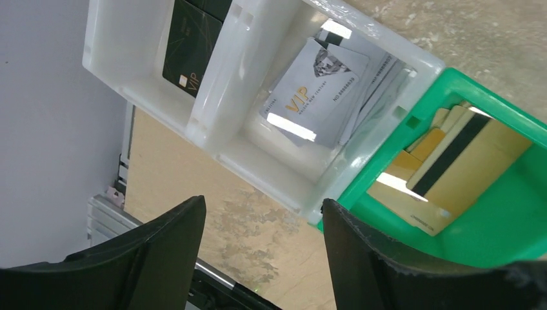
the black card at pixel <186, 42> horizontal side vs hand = Left
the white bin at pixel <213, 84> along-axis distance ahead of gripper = 0.09 meters
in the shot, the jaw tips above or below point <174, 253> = Above
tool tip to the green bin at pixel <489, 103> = 0.13 meters
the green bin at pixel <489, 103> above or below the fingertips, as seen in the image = Above
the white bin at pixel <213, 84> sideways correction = Left 0.04 meters
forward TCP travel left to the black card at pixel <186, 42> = 0.18 meters
